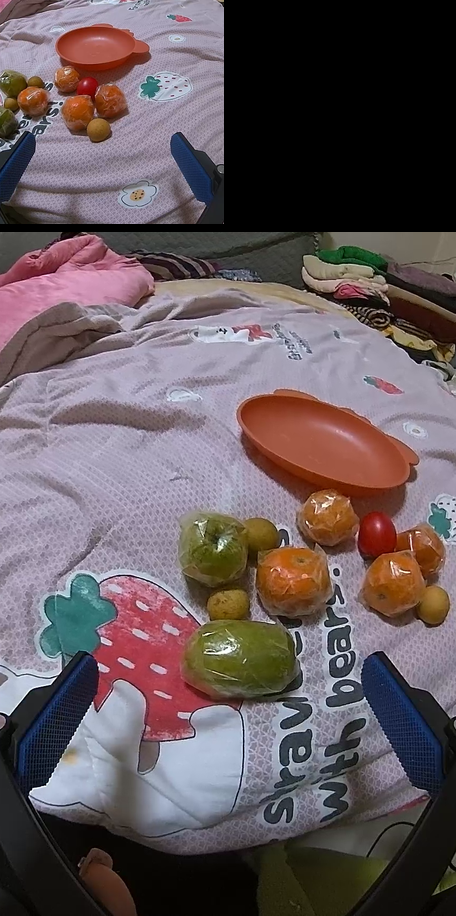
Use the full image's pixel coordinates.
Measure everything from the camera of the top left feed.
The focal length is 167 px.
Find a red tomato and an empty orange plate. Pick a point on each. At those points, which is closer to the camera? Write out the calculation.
Red tomato: at (87, 86), depth: about 21.5 cm
Empty orange plate: at (97, 47), depth: about 30.1 cm
Comparison: 21.5 < 30.1
Closer: red tomato
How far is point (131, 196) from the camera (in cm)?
13.1
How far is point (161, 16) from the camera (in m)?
0.40
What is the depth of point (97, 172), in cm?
14.8
